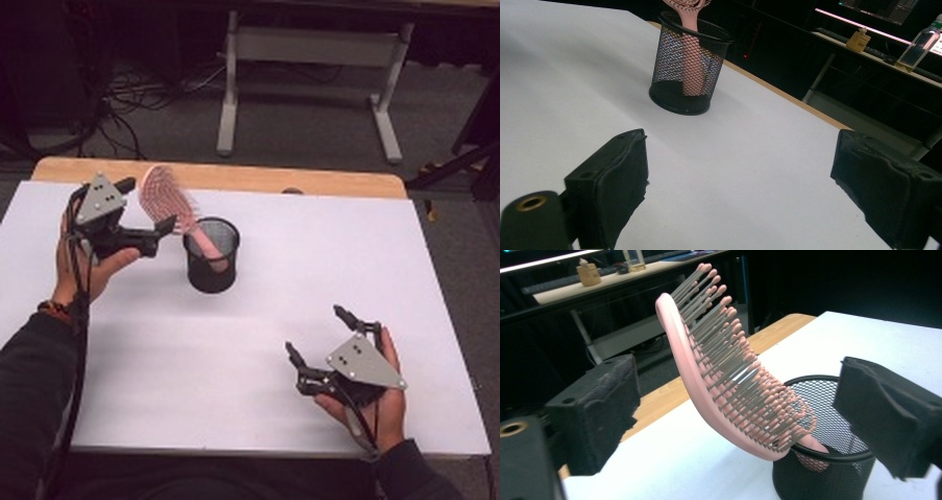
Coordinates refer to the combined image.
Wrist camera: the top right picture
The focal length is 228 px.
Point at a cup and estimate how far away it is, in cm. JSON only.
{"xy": [671, 63], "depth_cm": 25.0}
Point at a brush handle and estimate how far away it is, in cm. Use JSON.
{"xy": [686, 12], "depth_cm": 27.1}
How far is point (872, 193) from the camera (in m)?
0.073
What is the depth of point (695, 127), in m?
0.268
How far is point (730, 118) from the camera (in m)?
0.314
